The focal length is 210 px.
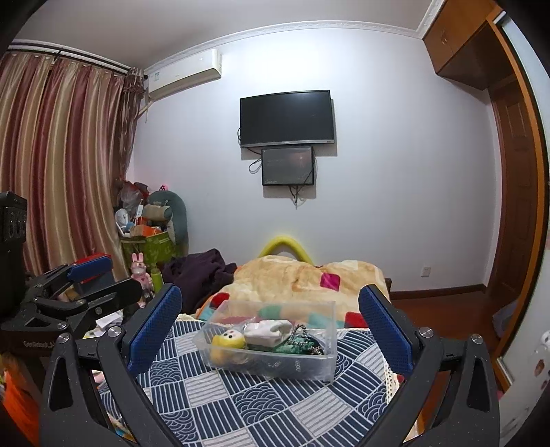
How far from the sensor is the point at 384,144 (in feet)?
4.441

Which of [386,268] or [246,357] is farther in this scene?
[386,268]

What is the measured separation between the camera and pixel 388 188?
141.4cm

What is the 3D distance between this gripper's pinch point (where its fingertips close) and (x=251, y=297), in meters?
0.718

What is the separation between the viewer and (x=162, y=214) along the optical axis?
169.9 centimetres

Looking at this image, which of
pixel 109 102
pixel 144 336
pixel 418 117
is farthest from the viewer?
pixel 109 102

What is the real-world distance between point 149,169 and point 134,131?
0.519m

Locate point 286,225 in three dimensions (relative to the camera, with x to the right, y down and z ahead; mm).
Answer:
(138, -28, 1673)

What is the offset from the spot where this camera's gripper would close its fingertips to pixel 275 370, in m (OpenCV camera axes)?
(0.011, 0.202, 0.171)

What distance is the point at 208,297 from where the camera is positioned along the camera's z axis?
841 millimetres

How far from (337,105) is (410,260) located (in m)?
1.375

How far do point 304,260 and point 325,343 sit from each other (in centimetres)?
127.8

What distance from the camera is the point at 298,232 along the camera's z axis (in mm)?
1659

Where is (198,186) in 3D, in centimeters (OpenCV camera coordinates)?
(-62.1, -37.6, 179.2)

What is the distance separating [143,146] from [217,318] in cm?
219.2

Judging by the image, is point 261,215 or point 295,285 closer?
point 295,285

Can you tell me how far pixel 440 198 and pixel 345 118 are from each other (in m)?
1.015

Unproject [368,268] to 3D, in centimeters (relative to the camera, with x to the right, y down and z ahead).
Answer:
(44.9, 18.1, 87.5)

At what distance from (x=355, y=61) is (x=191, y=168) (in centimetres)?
173.8

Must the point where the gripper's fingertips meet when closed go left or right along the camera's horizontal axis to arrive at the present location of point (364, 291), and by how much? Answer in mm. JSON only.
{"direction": "right", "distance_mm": 54}

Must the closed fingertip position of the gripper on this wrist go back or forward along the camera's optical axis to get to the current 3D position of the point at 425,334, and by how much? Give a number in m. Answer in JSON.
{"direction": "back", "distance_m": 0.064}

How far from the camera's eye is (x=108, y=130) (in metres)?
1.489

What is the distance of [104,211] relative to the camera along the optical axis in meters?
1.471

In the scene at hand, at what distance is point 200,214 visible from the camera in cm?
184.1

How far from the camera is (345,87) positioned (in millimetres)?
1326

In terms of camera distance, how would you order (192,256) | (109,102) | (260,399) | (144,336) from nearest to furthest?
1. (144,336)
2. (260,399)
3. (192,256)
4. (109,102)
